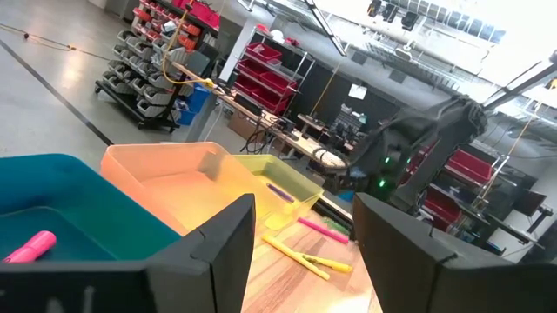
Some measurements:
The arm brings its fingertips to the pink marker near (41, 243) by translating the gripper 23 cm to the left, 10 cm down and 12 cm forward.
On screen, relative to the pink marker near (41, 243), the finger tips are higher.
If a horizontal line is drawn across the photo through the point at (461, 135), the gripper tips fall below it.
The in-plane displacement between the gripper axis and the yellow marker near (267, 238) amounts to 4 cm to the left and 25 cm down.
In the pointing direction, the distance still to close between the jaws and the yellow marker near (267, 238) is 33 cm.
